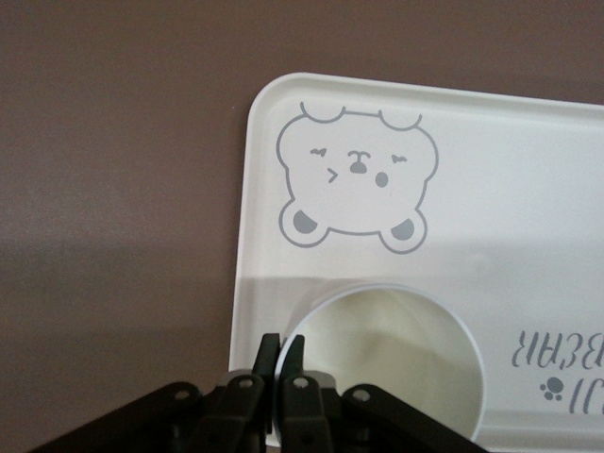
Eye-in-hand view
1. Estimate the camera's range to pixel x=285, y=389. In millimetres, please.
It's about 116 millimetres away.
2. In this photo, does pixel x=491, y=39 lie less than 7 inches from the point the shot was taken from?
no
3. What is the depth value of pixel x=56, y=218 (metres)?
Estimated at 0.218 metres.
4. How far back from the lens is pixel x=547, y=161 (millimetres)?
Maybe 241 millimetres.
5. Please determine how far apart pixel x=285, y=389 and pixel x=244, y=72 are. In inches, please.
It comes to 7.5 inches.
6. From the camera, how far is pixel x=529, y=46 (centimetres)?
24.4 centimetres or so.
